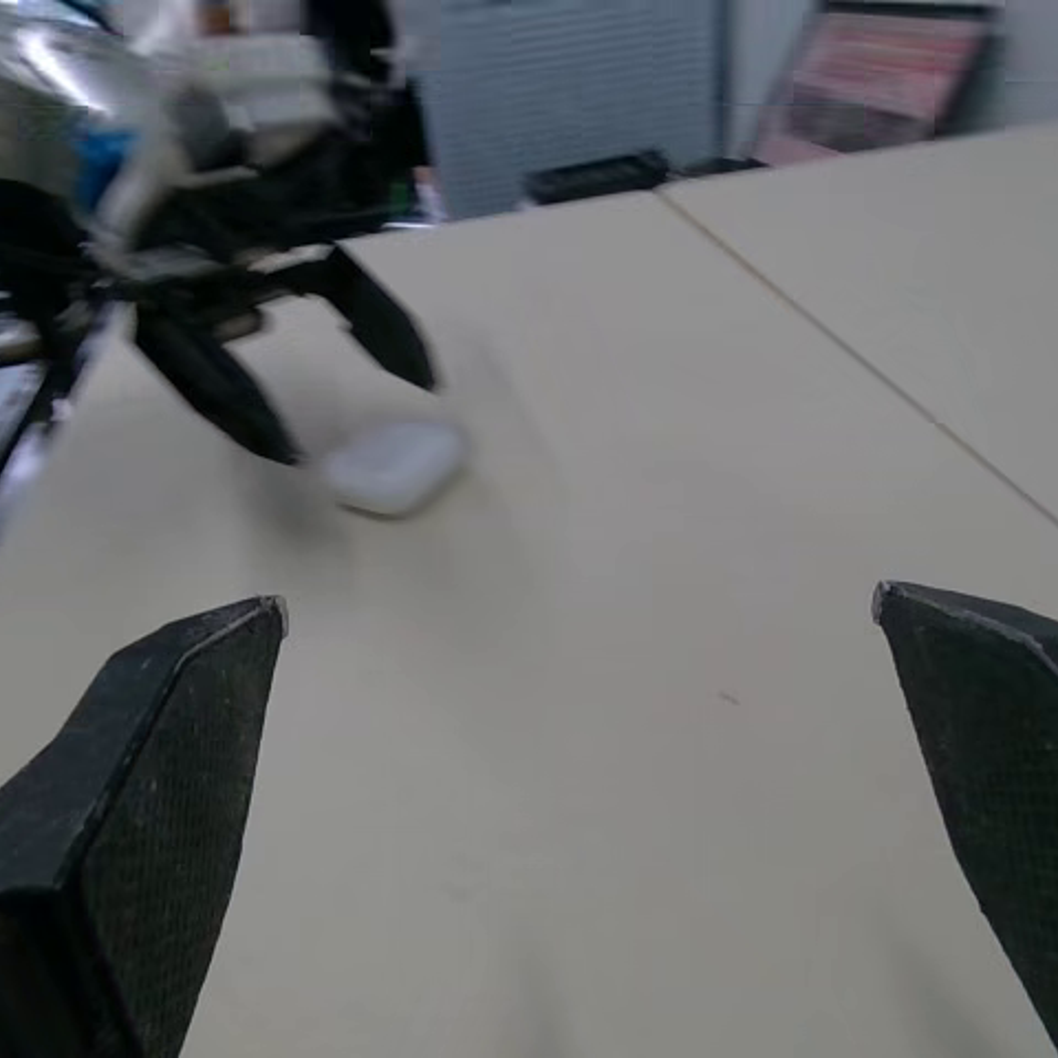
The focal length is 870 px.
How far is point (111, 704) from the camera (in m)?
0.070
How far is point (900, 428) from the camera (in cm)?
35.7
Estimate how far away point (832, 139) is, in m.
1.012
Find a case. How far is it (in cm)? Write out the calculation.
Pixel: (395, 463)
Endpoints: (337, 502), (458, 430)
Apparent size = √((458 - 337)² + (502 - 430)²) = 141 px
Physical size ≈ 6.1 cm
Depth = focal length · physical size / apparent size = 870 · 6.1 / 141 = 37.6 cm
